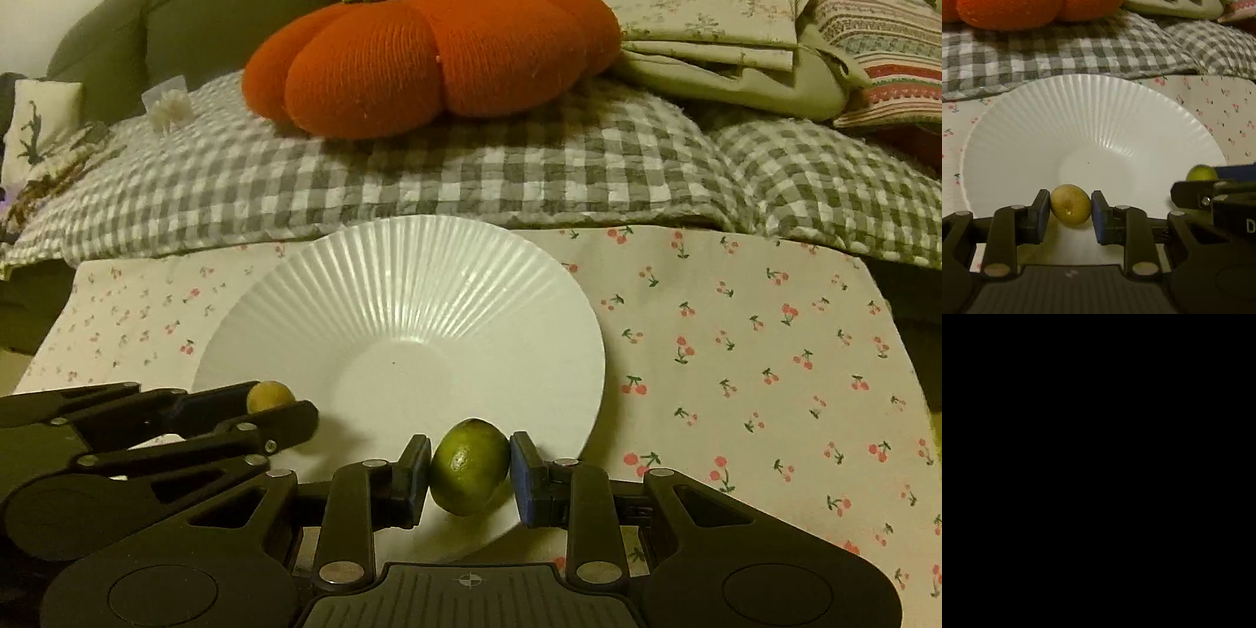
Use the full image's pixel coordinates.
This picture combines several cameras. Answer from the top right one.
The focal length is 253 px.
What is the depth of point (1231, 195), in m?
0.10
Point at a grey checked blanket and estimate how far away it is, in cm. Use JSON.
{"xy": [1007, 58], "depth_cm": 29.3}
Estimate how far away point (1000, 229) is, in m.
0.08
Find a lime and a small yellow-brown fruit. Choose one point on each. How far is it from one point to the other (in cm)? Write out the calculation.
Lime: at (1201, 173), depth: about 15.9 cm
Small yellow-brown fruit: at (1071, 204), depth: about 14.4 cm
Offset across the image: about 9.2 cm
Depth offset = 15.9 - 14.4 = 1.5 cm
Total distance = sqrt(offset across the image^2 + depth offset^2) = sqrt(9.2^2 + 1.5^2) = 9.3 cm
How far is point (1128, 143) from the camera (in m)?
0.24
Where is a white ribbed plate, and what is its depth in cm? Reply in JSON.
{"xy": [1094, 112], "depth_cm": 25.5}
